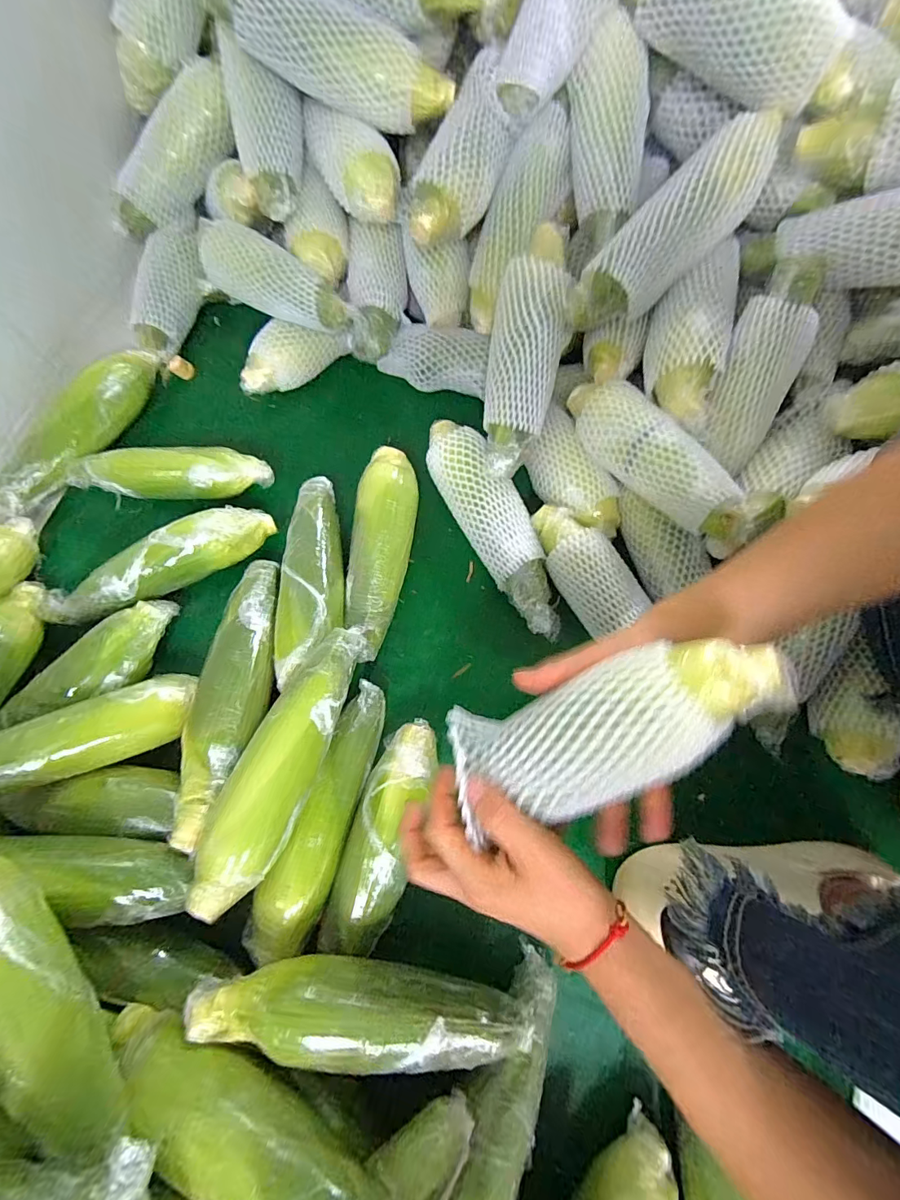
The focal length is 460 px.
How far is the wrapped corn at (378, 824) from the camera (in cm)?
40.6
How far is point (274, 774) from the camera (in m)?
0.363
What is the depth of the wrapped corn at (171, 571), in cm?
47.7
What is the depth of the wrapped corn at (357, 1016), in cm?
33.8
